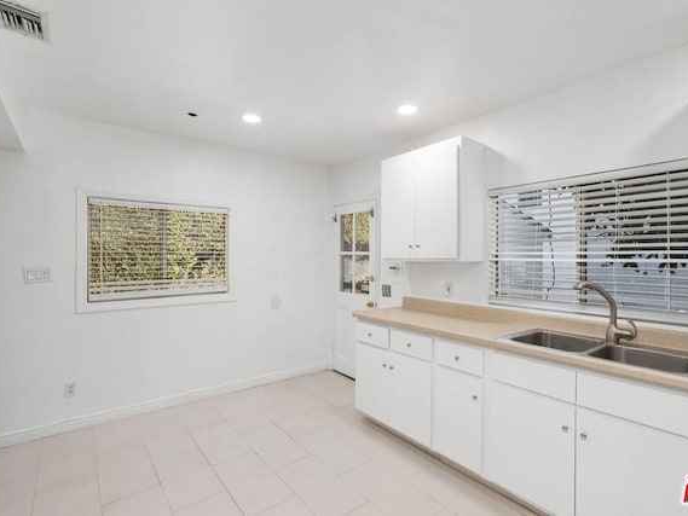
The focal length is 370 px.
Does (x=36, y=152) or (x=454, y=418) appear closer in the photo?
(x=454, y=418)

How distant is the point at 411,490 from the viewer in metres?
2.20

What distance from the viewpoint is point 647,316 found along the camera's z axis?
81.0 inches

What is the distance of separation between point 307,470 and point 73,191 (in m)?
2.81

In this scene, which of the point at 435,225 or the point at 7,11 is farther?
the point at 435,225

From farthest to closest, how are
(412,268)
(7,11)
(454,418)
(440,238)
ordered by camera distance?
1. (412,268)
2. (440,238)
3. (454,418)
4. (7,11)

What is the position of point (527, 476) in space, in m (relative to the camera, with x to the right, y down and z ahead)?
(0.99, 1.17, 1.94)

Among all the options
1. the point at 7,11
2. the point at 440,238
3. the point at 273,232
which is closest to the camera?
the point at 7,11

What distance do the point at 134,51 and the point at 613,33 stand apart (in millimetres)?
2543

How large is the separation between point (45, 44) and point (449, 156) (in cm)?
252

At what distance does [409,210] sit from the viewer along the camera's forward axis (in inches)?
120

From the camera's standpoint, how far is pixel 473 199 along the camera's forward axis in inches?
108

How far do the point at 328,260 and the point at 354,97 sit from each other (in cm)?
228

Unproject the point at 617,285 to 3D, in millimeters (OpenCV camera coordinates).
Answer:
(1664, 169, 2180)

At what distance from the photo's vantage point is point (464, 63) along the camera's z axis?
7.00 feet

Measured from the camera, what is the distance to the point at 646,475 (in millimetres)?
1532

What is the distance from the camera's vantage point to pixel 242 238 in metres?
3.91

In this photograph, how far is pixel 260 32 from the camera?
6.16ft

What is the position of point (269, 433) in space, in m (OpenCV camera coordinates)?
(-0.60, 1.40, 2.94)

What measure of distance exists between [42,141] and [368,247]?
9.63 ft

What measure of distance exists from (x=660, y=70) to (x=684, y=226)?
2.89 ft

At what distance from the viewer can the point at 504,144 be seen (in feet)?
8.96
